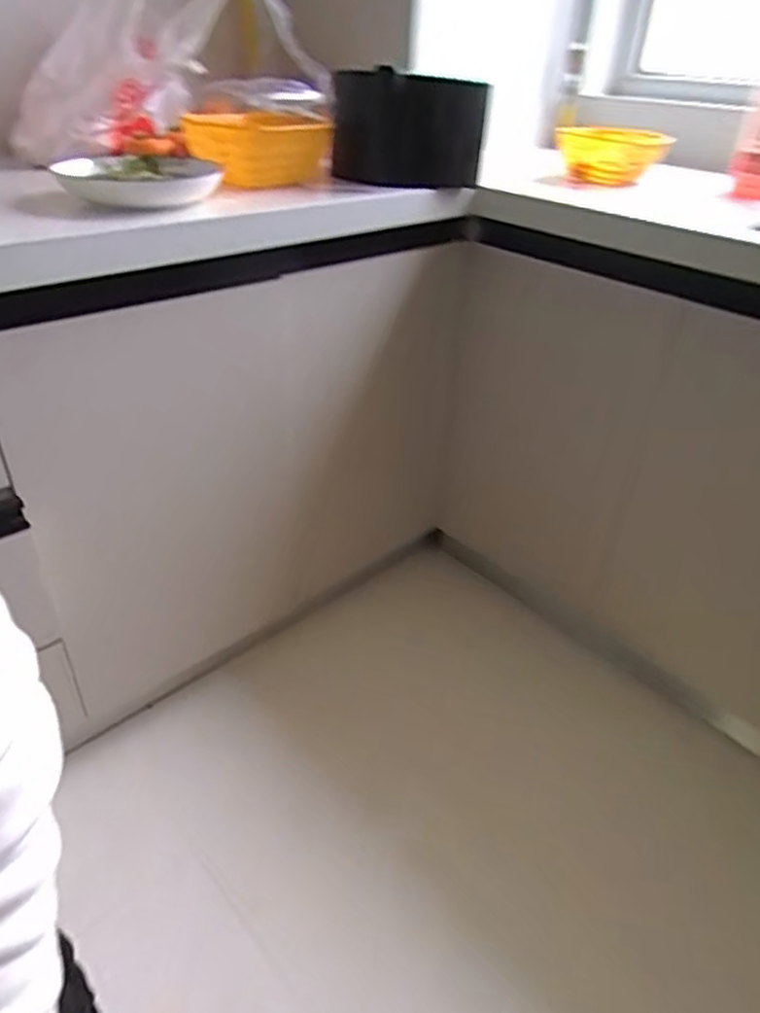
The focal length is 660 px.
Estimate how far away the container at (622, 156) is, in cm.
117.1
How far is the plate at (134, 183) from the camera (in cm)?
84.0
